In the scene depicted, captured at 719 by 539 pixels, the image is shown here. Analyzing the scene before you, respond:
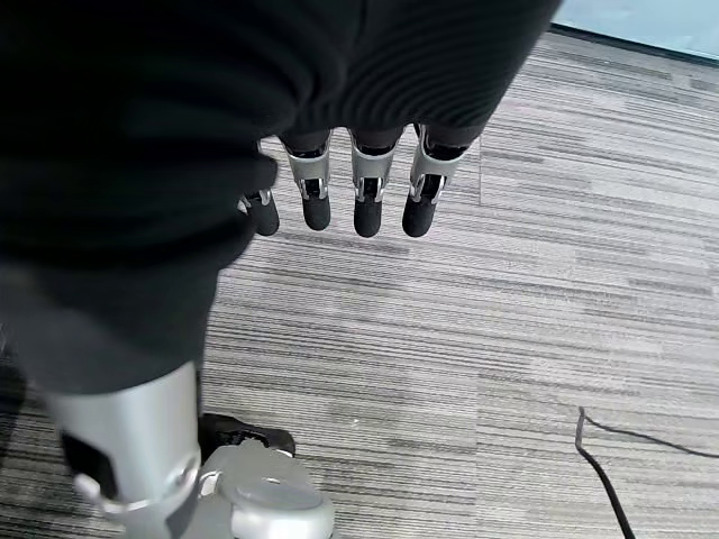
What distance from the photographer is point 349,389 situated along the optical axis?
558mm

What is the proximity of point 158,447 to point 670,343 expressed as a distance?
0.813 m

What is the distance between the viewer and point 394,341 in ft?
1.908

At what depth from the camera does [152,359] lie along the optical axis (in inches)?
2.74

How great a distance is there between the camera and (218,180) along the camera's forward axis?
61 mm

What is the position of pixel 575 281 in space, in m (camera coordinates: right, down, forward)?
(0.417, -0.009, 0.633)

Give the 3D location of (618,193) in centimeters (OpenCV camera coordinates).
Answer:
(53.8, -18.0, 68.9)

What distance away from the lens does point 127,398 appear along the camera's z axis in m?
0.070

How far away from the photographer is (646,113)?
2.452ft

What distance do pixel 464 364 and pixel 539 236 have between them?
0.284 m

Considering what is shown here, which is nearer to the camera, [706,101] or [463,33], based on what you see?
[463,33]

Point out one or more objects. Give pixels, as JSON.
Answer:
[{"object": "grey striped floor", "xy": [539, 316]}]

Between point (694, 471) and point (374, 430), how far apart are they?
52.3cm

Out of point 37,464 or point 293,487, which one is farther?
point 37,464

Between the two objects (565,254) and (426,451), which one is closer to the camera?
(426,451)

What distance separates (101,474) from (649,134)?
3.344 ft

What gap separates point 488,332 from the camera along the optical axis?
596 mm

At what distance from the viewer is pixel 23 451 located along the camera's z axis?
500mm
